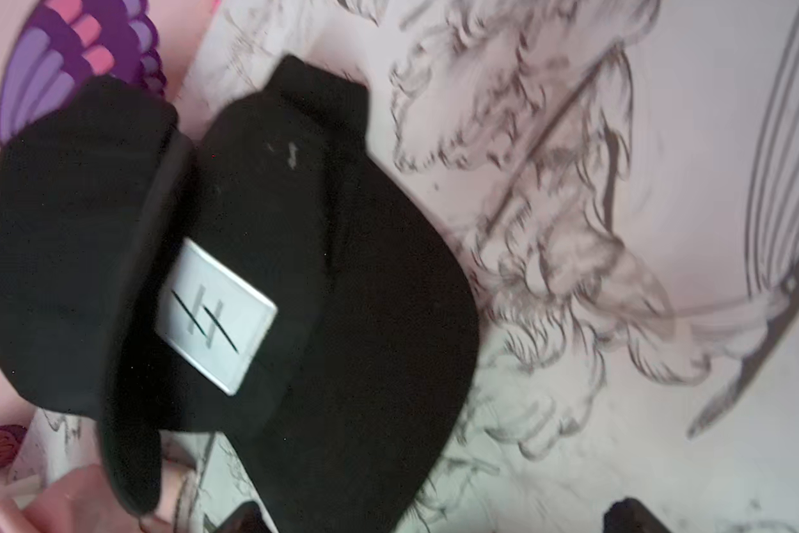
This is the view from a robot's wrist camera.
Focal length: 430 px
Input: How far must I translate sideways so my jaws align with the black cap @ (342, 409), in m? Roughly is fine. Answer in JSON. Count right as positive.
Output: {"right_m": -0.04}
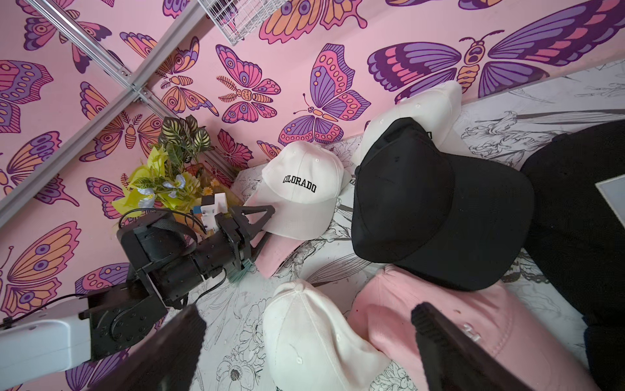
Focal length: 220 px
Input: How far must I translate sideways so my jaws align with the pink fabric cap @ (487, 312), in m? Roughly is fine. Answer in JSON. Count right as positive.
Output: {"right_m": 0.18}
